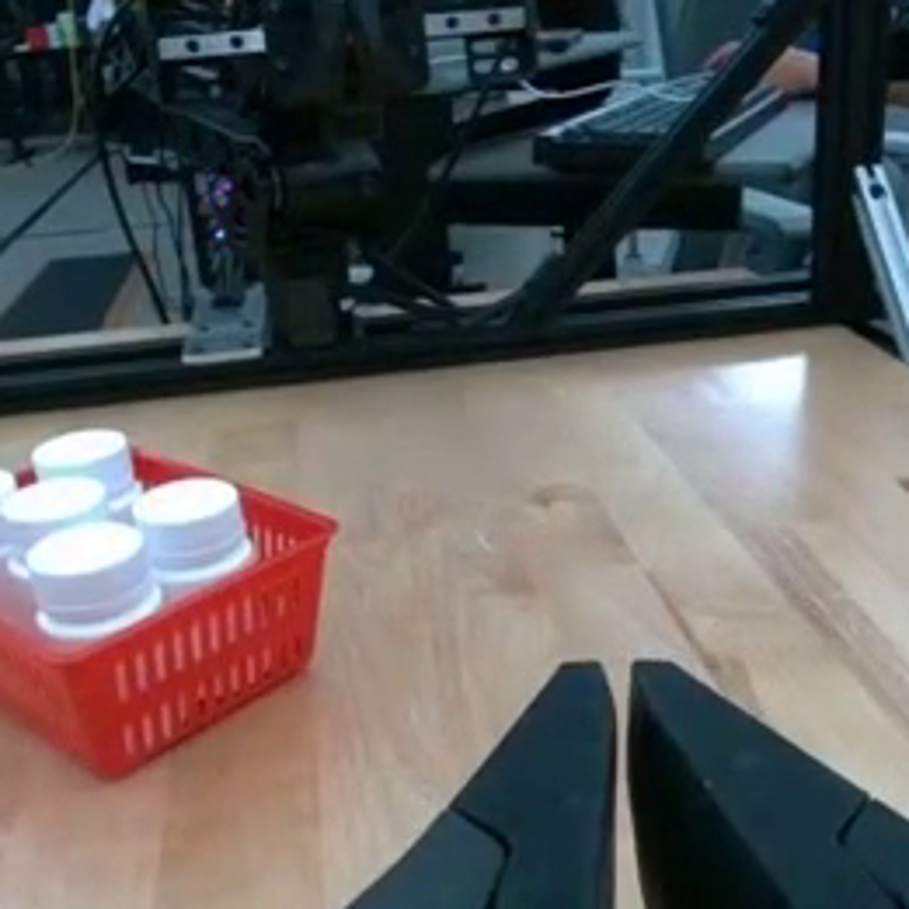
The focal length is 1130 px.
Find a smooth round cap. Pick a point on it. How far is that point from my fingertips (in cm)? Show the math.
Where the fingertips would meet: pixel (608, 696), depth ≈ 11.0 cm
Smooth round cap: pixel (88, 558), depth ≈ 35.7 cm
Forward = object depth - fingertip depth = 35.7 - 11.0 = 24.7 cm
Right of the fingertips ≈ -14.2 cm
Down from the fingertips ≈ 0.0 cm
Distance = √(forward² + right² + down²) = √(24.7² + (-14.2)² + 0.0²) = 28.5 cm
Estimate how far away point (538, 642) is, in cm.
42.9
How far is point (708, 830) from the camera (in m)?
0.078
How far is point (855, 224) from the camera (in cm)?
74.8
